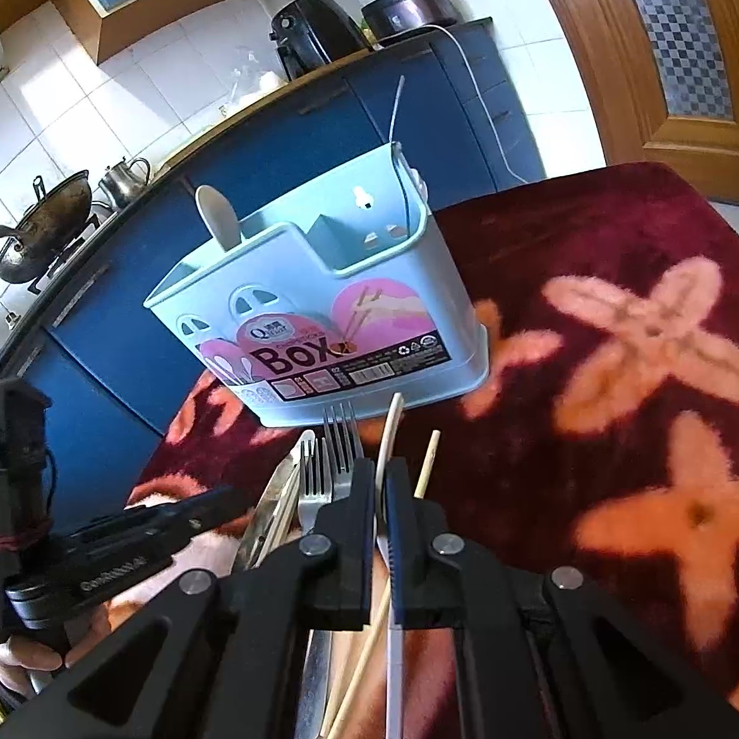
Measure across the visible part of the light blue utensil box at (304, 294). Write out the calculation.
Physical span ≈ 15.5 cm
Endpoints: (264, 206), (361, 418)
Apparent span = √((361 - 264)² + (418 - 206)²) = 233 px
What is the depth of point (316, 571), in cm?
7.4
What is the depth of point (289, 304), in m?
0.201
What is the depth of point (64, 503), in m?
0.580
